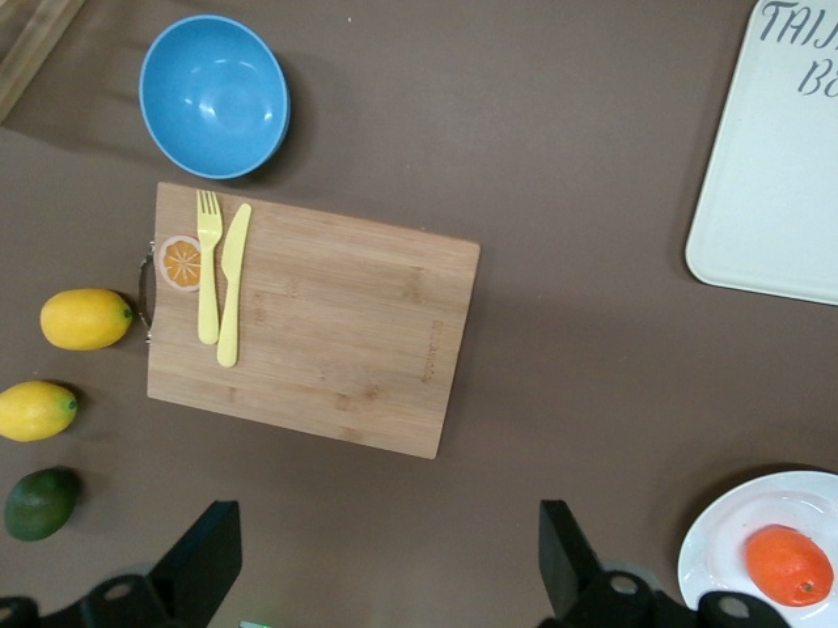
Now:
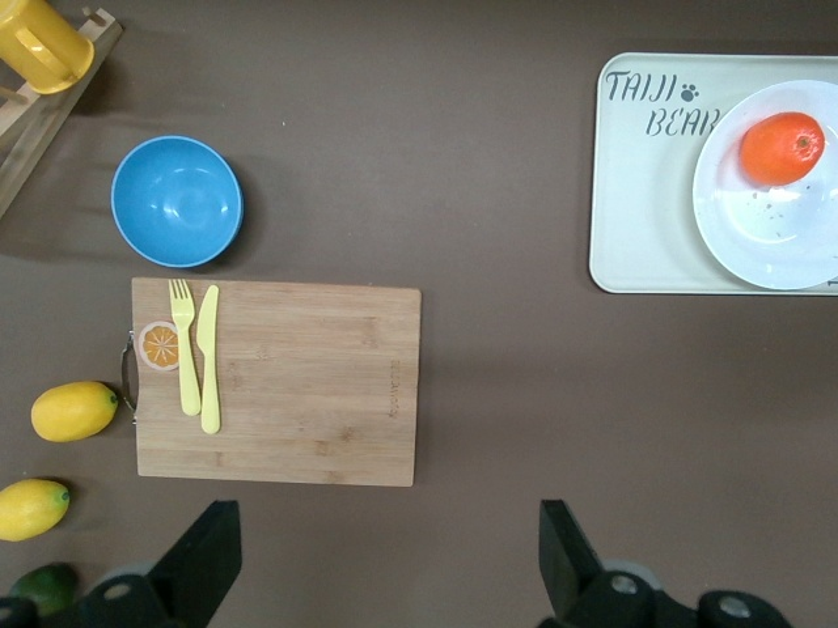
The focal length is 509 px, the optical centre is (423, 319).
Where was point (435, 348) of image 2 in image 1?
[485, 314]
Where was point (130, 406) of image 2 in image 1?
[145, 322]
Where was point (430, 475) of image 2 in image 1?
[455, 450]
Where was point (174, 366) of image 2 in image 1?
[195, 288]
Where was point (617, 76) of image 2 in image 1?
[778, 8]
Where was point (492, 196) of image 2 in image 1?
[586, 145]
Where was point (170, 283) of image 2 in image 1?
[199, 194]
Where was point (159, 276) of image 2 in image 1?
[187, 185]
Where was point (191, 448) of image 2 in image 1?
[204, 378]
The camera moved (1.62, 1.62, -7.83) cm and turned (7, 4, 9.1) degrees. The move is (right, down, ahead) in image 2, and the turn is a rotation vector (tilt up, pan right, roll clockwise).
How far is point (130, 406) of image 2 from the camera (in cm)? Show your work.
Same point in image 1: (145, 322)
Lens distortion: small
Corrected for the turn = (145, 322) rotated by (-7, -4, -9.1) degrees = (102, 435)
Parallax in y = 435 - 406 = 29 px
Pixels from centre = 435 - 319 = 116 px
Depth = (focal length * move down - pixels from centre * move ahead) / parallax = (509 * 1.62 - 116 * (-7.83)) / 29 = (824.58 - (-908.28)) / 29 = 1732.86 / 29 = 59.8 cm
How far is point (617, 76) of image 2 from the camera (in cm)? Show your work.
Same point in image 1: (778, 8)
Lens distortion: small
Corrected for the turn = (778, 8) rotated by (-7, -4, -9.1) degrees = (664, 55)
Parallax in x = 664 - 617 = 47 px
Pixels from centre = 664 - 423 = 241 px
Depth = (focal length * move right - pixels from centre * move ahead) / parallax = (509 * 1.62 - 241 * (-7.83)) / 47 = (824.58 - (-1887.03)) / 47 = 2711.61 / 47 = 57.7 cm
